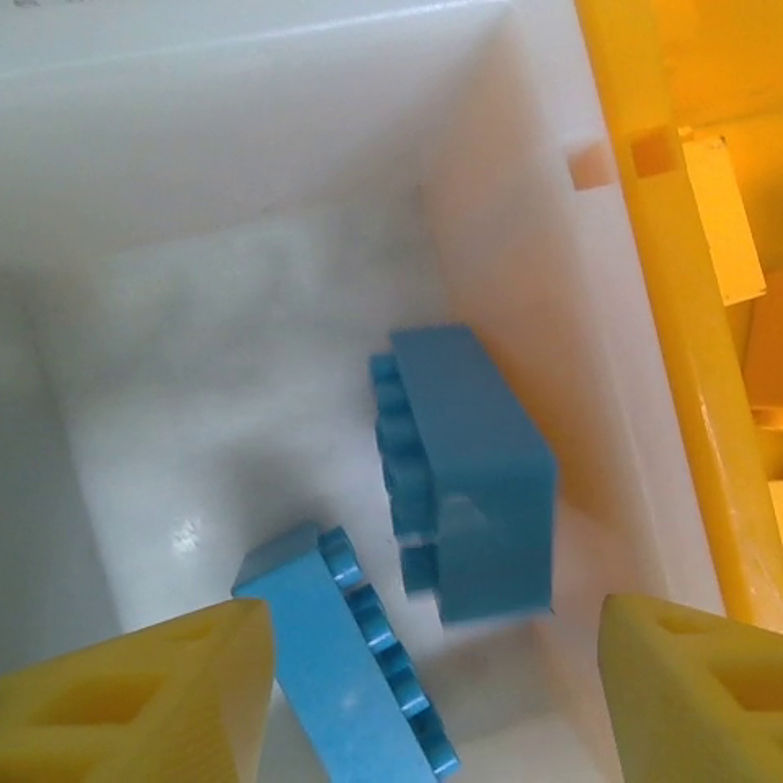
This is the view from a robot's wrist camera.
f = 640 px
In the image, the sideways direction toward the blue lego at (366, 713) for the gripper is left.
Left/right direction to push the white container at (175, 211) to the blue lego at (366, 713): right.
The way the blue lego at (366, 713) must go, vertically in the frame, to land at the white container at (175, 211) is up.
